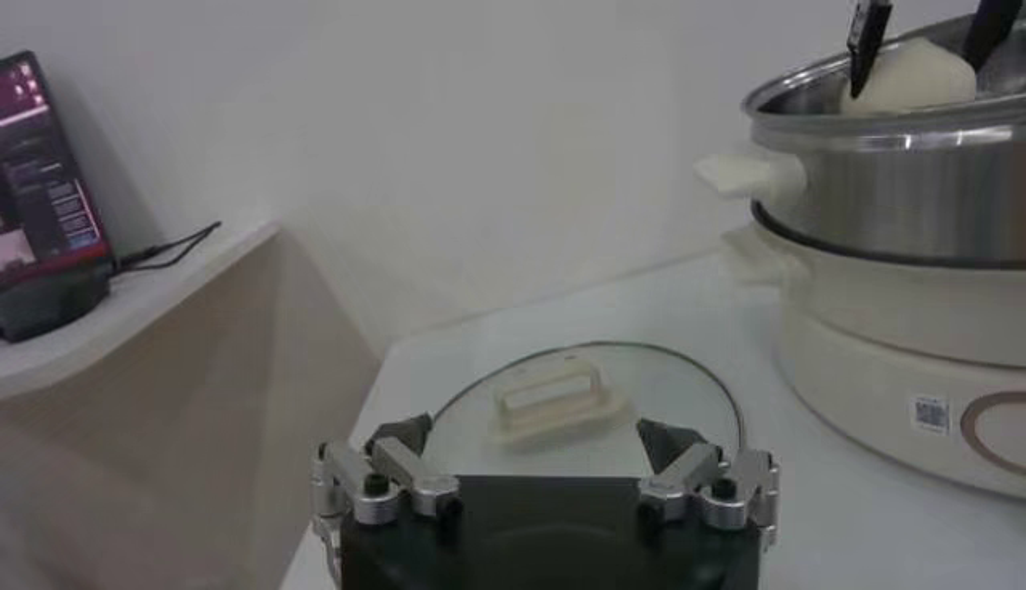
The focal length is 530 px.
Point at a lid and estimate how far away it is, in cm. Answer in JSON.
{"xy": [542, 420], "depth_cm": 40.3}
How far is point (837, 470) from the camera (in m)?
0.332
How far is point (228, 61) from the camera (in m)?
0.581
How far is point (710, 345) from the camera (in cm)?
49.2
